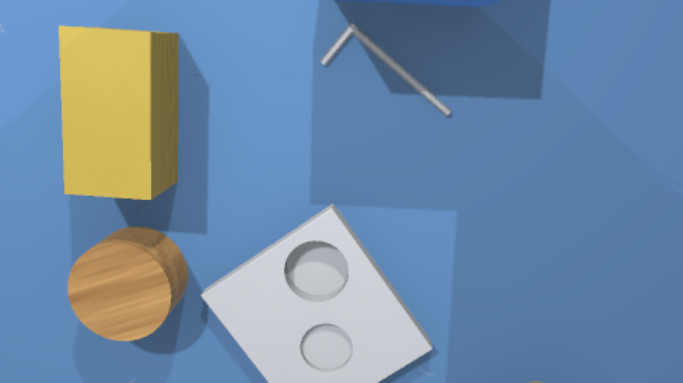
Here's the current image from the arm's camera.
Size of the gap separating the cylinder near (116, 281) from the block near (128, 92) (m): 0.024 m
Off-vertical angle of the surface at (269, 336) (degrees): 90 degrees
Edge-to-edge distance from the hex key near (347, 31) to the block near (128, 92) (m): 0.065 m
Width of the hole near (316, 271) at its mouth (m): 0.031 m
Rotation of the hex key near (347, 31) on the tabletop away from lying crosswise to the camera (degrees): 40 degrees
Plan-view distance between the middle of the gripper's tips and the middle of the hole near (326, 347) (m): 0.095 m
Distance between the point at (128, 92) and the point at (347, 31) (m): 0.099 m
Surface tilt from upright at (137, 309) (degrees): 90 degrees
